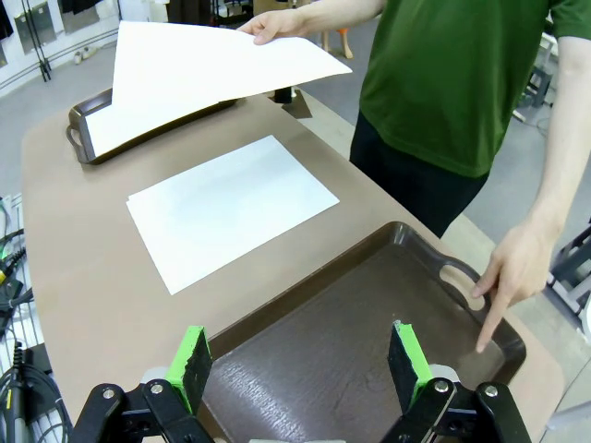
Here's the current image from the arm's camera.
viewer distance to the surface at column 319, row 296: 17.0 inches.
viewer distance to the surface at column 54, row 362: 13.9 inches.
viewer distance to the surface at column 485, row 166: 23.2 inches.
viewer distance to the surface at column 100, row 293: 16.7 inches.
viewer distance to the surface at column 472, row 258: 61.4 inches.
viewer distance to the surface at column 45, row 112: 95.8 inches.
